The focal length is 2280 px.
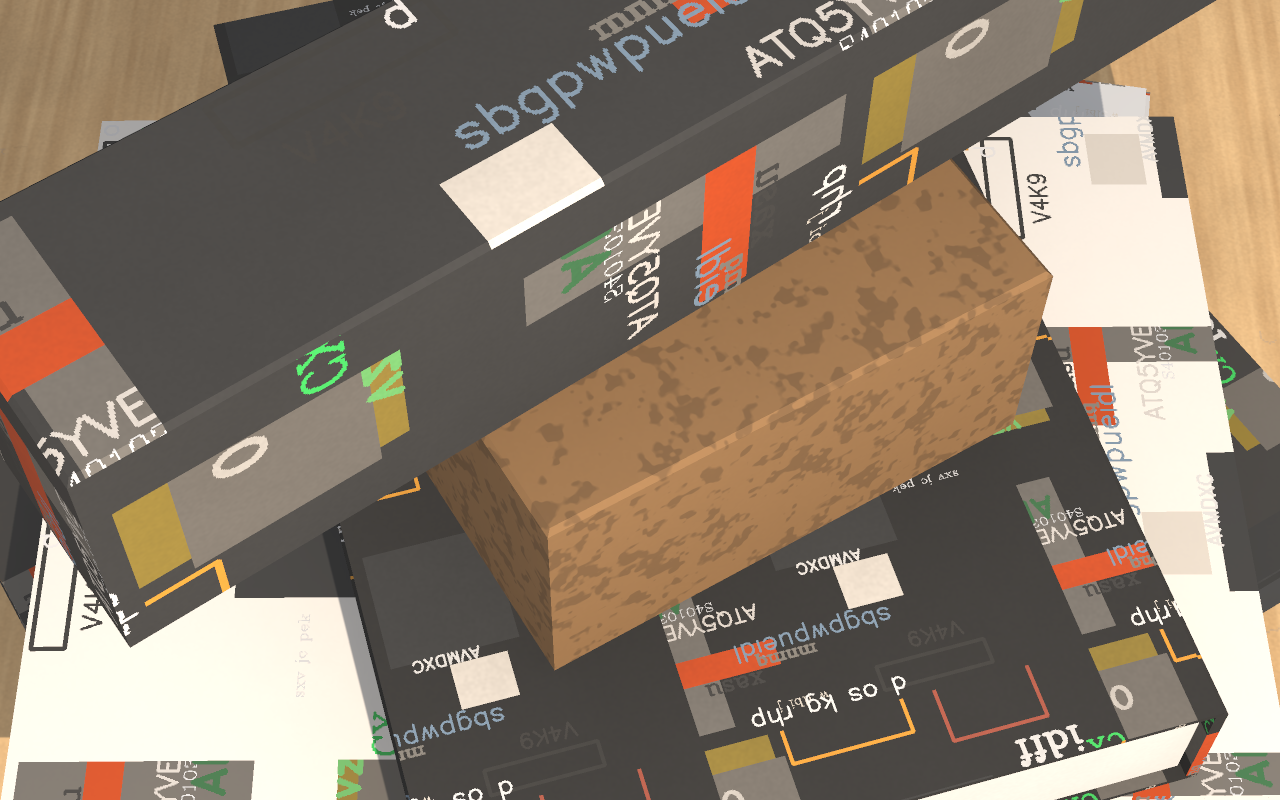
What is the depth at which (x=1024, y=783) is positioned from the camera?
340 millimetres

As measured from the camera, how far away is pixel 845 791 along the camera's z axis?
1.071 ft

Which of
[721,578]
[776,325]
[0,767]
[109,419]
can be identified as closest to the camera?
[109,419]

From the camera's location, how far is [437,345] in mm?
285

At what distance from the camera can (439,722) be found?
332 millimetres

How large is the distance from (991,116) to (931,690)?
0.277 feet

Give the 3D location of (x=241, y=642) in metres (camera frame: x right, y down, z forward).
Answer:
(-0.064, 0.039, 0.364)

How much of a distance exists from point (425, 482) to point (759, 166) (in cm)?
8.3

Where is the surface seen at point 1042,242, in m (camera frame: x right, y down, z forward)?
(0.072, -0.028, 0.409)

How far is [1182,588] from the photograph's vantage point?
37.1 centimetres

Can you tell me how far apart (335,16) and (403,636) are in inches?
4.89

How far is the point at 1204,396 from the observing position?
39.1 centimetres

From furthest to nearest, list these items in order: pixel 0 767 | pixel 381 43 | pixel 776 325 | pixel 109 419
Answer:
pixel 0 767 → pixel 776 325 → pixel 381 43 → pixel 109 419

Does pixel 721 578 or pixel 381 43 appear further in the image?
pixel 721 578

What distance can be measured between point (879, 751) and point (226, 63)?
168 mm

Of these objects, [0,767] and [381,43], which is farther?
[0,767]

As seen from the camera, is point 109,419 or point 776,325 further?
point 776,325

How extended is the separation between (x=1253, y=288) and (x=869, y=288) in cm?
17.4

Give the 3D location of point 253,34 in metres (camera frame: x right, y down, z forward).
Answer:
(-0.068, -0.064, 0.403)

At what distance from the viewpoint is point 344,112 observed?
287mm

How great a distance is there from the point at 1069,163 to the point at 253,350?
0.653 ft

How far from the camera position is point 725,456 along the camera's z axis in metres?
0.313

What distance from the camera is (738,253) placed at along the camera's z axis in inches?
12.44
